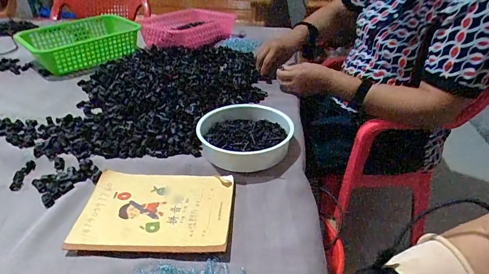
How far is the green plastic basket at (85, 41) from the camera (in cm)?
96.9
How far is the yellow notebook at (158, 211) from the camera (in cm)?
48.0
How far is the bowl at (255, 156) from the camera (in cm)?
59.7
